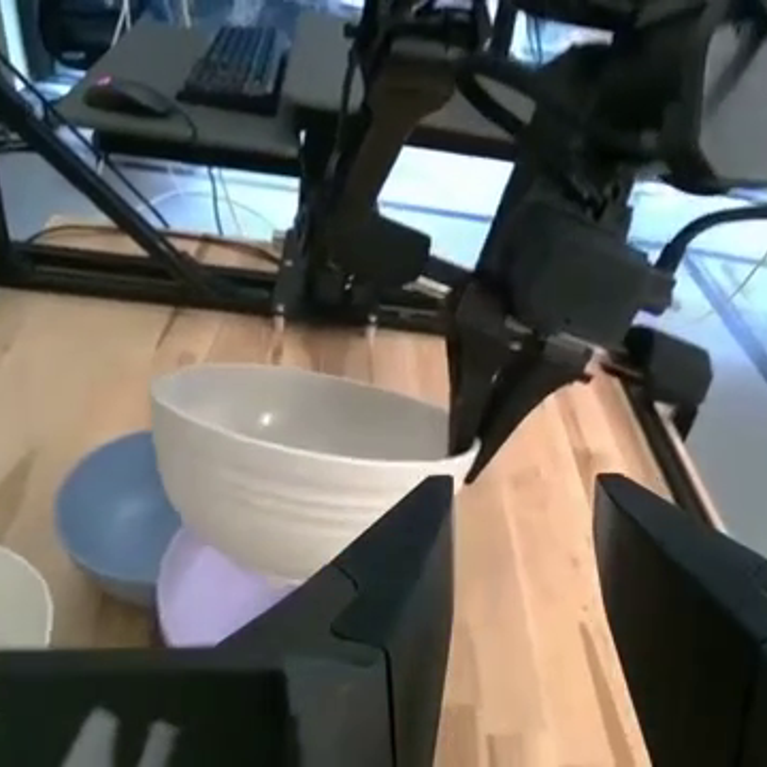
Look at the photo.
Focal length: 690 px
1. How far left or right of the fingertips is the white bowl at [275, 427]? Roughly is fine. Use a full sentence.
The lateral move that lines the hand up with the white bowl at [275, 427] is 0.12 meters to the left.
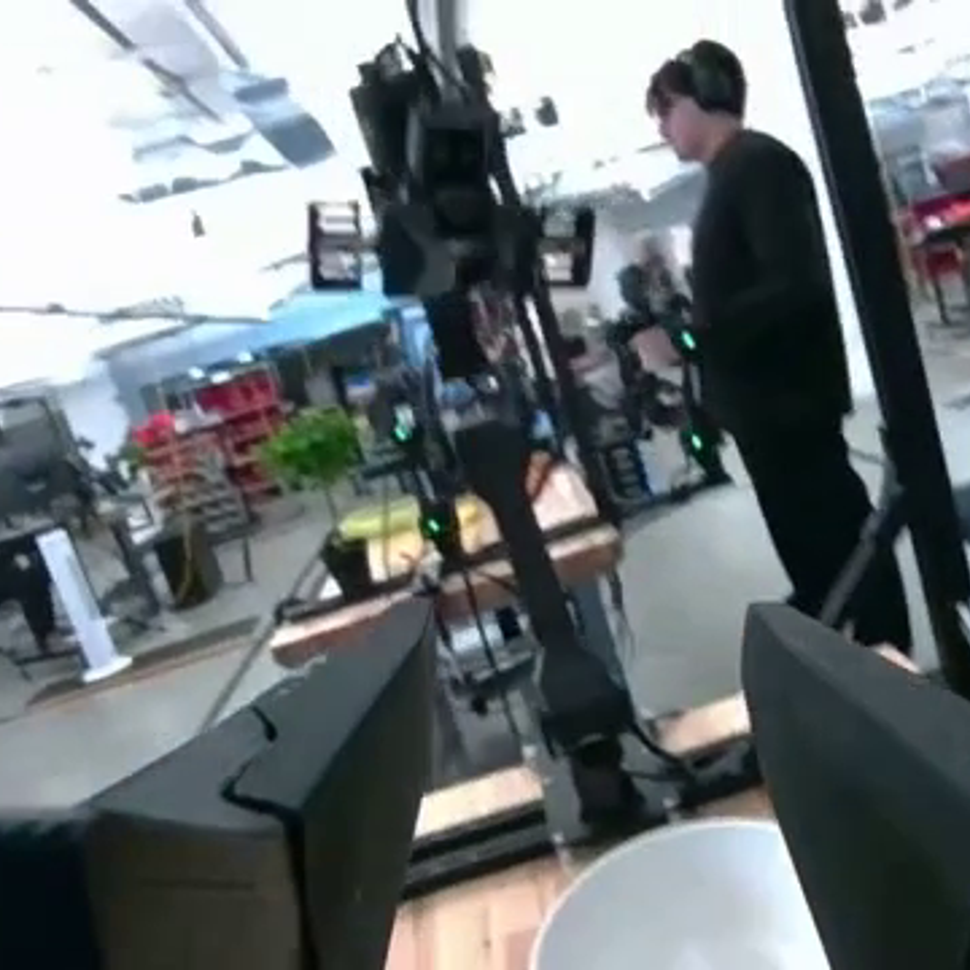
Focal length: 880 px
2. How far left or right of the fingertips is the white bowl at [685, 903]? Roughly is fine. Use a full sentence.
The lateral move that lines the hand up with the white bowl at [685, 903] is 0.07 meters to the right.
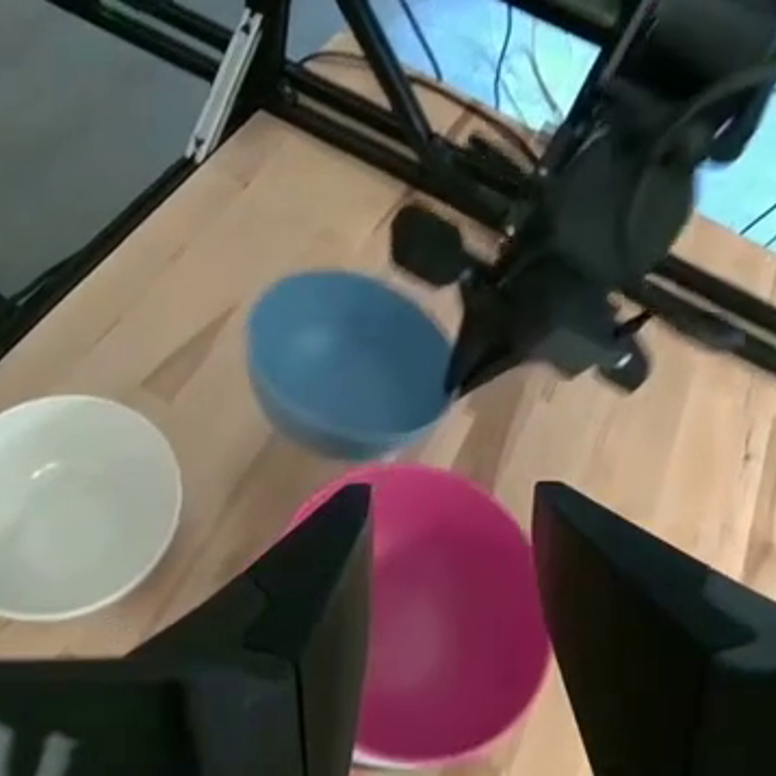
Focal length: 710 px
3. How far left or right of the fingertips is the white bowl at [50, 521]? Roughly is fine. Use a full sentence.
The lateral move that lines the hand up with the white bowl at [50, 521] is 0.24 meters to the left.
